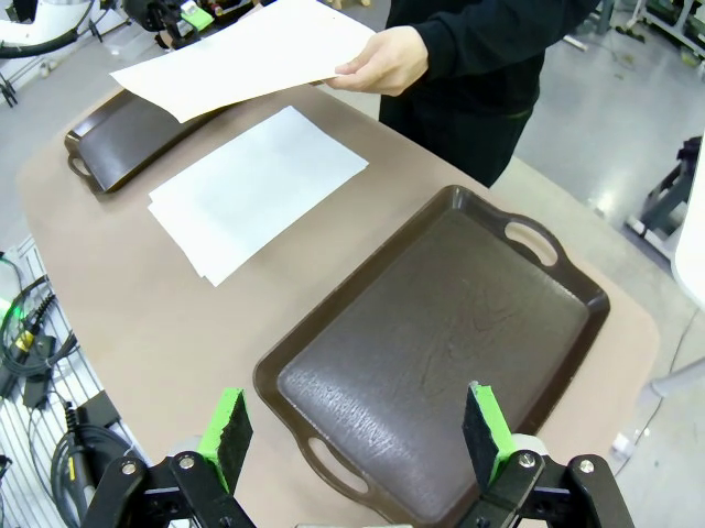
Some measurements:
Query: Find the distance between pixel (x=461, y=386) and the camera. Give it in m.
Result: 0.402
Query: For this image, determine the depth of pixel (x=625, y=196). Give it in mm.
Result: 1441
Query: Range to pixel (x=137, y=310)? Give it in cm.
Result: 46.5
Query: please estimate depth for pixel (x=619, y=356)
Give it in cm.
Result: 39.5
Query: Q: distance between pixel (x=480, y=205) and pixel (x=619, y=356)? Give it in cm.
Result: 25.9
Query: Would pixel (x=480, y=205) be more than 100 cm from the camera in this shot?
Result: No
